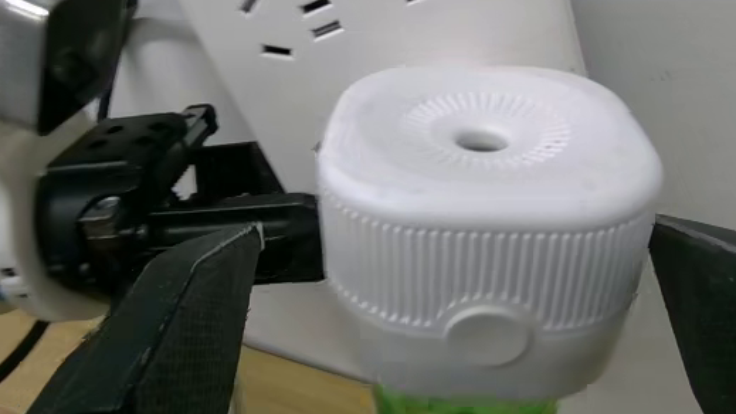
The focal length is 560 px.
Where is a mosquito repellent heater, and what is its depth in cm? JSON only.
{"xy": [489, 230], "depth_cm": 7.7}
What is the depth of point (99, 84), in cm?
15.6
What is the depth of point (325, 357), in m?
0.388
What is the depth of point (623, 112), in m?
0.095
